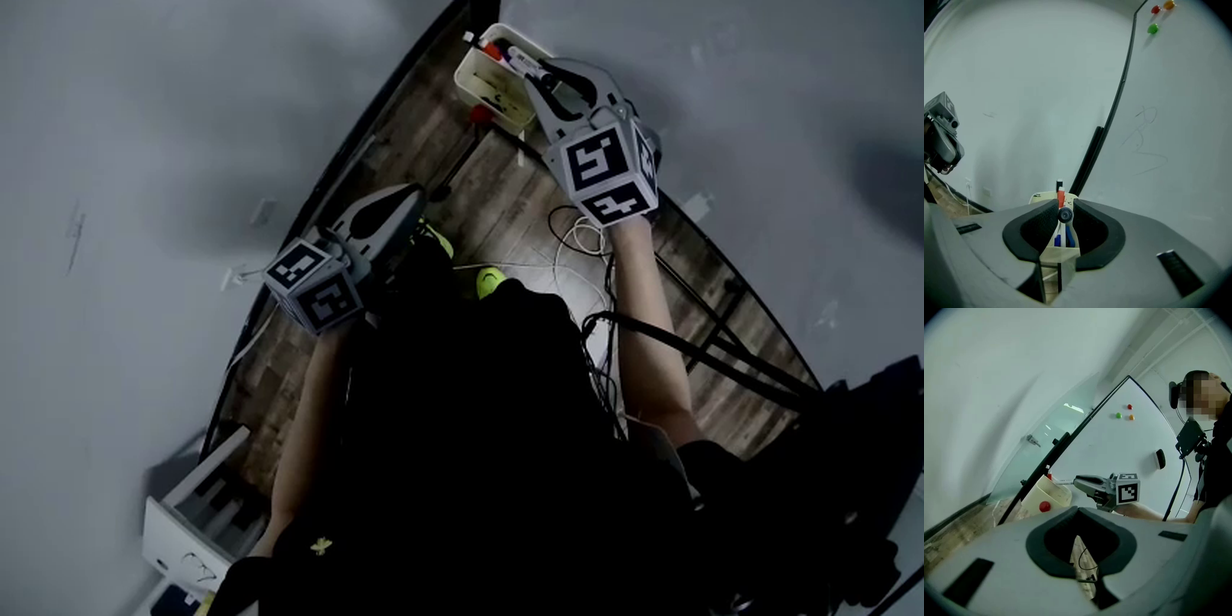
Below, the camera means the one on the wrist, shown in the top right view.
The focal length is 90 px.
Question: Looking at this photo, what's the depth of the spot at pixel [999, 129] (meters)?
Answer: 0.470 meters

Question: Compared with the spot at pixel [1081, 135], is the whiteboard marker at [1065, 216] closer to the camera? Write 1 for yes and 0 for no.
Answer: 1

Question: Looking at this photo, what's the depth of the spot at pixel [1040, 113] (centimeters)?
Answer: 50.9 centimeters

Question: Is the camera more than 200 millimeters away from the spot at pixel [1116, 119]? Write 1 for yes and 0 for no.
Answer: 0

